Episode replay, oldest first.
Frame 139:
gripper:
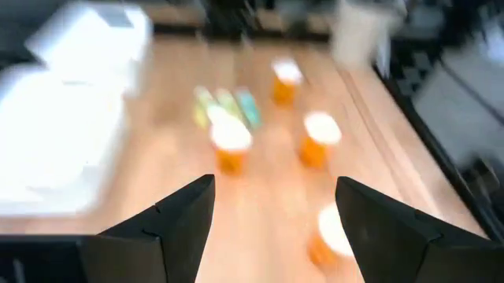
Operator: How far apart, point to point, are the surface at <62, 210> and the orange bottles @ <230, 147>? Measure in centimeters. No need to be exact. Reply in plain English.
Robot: Around 21 cm.
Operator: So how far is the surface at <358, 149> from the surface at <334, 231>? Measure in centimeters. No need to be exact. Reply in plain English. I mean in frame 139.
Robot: Roughly 20 cm in a straight line.
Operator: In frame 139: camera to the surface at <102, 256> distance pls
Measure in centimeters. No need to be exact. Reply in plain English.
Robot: It's roughly 4 cm from the lens.
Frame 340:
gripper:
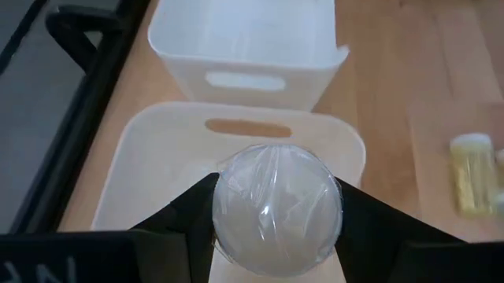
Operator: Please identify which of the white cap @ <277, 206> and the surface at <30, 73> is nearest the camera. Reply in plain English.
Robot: I'd say the white cap @ <277, 206>.
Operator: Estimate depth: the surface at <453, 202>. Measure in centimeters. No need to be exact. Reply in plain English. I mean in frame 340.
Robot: Approximately 21 cm.
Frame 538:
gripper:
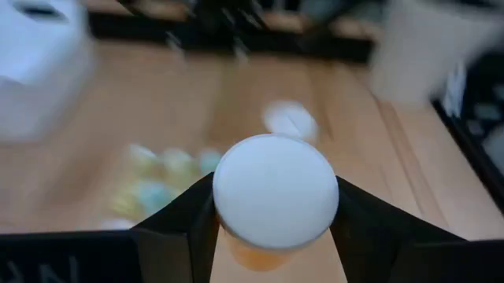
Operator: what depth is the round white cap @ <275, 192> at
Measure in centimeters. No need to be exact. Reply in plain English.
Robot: About 9 cm.
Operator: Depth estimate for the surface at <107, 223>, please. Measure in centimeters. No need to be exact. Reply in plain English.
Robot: Maybe 23 cm.
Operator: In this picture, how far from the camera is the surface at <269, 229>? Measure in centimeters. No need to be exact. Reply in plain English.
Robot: Roughly 8 cm.
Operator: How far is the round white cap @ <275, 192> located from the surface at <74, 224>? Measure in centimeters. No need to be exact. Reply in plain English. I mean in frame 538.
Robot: Somewhere around 23 cm.
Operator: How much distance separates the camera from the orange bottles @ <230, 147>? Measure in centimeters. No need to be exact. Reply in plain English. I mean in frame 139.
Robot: Roughly 33 cm.
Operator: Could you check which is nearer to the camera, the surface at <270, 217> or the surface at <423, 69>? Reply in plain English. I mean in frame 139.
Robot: That would be the surface at <270, 217>.
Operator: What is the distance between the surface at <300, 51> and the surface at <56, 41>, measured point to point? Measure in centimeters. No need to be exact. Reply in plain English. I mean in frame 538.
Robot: Straight line: 37 cm.
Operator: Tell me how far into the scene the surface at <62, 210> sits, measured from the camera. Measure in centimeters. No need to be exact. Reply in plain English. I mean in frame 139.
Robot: Maybe 30 cm.
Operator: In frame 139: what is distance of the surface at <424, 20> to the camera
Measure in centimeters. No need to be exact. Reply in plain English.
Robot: Depth: 69 cm.
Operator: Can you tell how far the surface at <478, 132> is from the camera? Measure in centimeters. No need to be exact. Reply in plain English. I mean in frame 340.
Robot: Close to 23 cm.
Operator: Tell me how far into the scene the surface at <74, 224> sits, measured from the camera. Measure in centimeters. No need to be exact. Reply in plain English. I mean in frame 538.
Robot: 23 cm, roughly.
